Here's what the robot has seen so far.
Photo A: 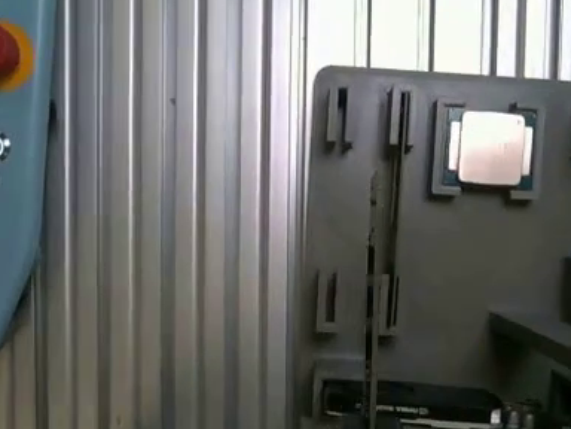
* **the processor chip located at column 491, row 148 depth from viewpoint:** 34.3 cm
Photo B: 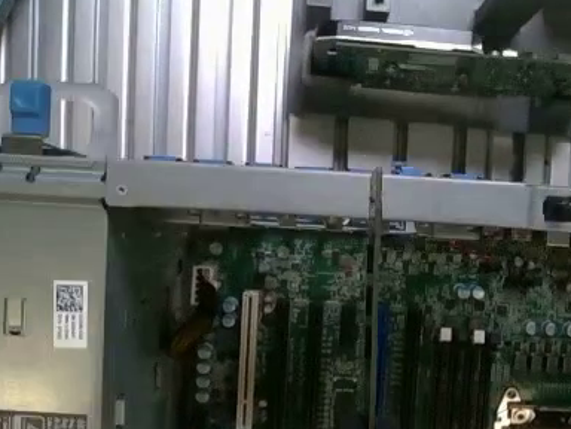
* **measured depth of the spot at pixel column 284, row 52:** 39.2 cm
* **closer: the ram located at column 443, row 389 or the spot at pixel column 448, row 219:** the spot at pixel column 448, row 219
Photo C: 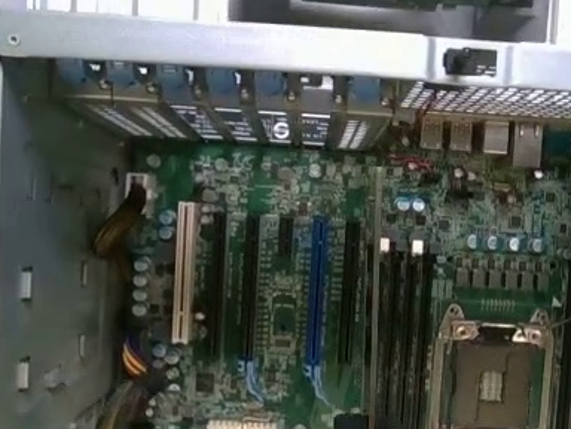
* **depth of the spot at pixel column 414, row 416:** 35.8 cm
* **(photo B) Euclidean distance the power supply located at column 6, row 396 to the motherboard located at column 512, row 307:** 28.7 cm
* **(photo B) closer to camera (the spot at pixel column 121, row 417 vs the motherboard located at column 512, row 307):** the spot at pixel column 121, row 417
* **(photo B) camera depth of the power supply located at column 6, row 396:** 22.1 cm
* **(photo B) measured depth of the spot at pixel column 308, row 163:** 39.1 cm
